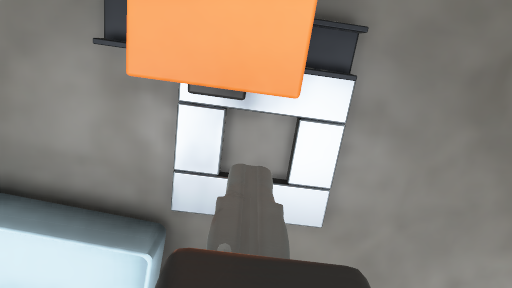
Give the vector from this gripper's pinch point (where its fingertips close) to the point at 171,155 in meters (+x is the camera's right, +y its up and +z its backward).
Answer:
(-0.066, 0.009, -0.091)

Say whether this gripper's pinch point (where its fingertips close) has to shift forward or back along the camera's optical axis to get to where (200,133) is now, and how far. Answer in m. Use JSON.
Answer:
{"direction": "forward", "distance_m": 0.073}

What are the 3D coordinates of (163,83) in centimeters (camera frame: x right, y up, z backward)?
(-7.1, 4.7, -24.1)

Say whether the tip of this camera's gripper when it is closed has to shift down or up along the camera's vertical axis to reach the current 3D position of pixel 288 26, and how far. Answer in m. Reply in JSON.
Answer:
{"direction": "up", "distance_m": 0.070}

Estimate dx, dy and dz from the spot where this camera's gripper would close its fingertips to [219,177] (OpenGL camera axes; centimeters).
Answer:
(-2.6, -0.8, -8.5)

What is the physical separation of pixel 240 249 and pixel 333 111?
16.3 centimetres

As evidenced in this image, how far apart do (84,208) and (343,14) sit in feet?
0.869

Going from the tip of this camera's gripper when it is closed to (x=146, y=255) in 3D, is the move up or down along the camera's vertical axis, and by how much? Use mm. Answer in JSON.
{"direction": "down", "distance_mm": 65}

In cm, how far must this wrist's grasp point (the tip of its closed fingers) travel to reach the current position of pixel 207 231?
13.5

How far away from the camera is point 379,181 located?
0.268 meters

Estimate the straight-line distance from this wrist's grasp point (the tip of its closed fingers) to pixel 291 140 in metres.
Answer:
0.097

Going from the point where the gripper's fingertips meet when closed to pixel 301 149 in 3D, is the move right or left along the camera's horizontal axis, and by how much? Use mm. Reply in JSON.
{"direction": "right", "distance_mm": 39}

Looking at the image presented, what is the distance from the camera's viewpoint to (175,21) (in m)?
0.134

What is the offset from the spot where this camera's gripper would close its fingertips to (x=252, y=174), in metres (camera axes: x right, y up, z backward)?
(0.002, 0.004, 0.014)

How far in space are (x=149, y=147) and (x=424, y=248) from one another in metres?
0.263

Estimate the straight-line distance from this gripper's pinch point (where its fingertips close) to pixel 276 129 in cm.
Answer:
9.3

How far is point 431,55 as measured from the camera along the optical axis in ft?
0.778

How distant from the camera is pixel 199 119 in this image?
23.8 cm

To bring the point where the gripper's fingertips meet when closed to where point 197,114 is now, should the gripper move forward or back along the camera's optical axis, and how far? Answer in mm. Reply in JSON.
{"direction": "forward", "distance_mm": 69}

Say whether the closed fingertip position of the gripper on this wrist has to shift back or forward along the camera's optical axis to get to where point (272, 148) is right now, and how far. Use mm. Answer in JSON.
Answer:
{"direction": "forward", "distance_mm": 91}
